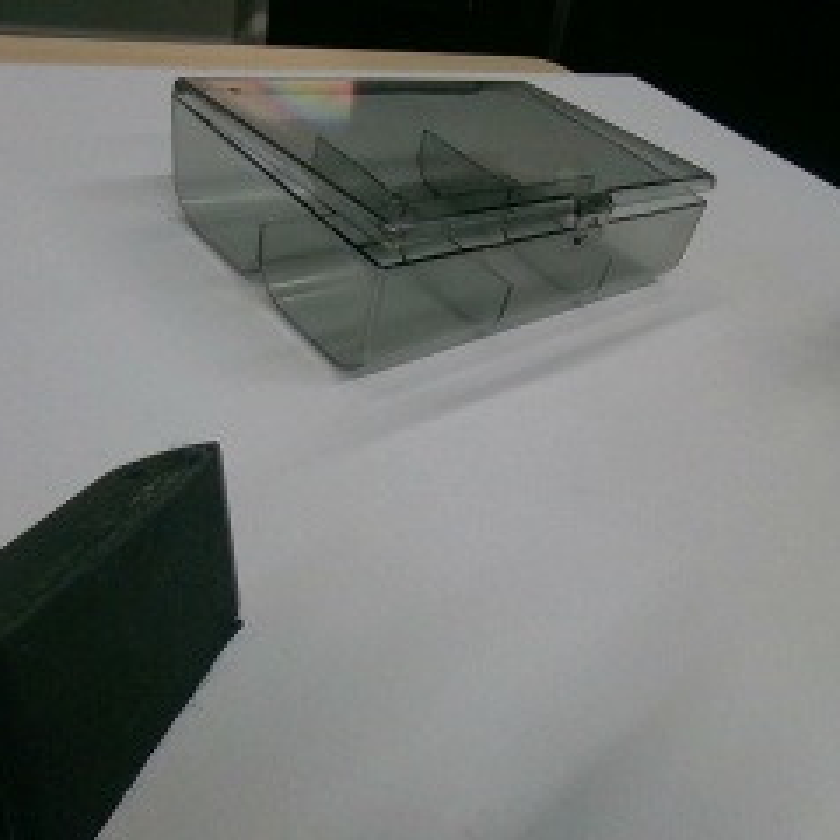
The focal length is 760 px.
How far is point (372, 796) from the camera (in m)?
0.154
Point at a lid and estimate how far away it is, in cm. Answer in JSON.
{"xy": [390, 148], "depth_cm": 34.5}
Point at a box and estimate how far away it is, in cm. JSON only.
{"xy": [439, 208], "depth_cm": 23.1}
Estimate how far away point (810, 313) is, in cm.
39.4
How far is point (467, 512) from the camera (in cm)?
21.9
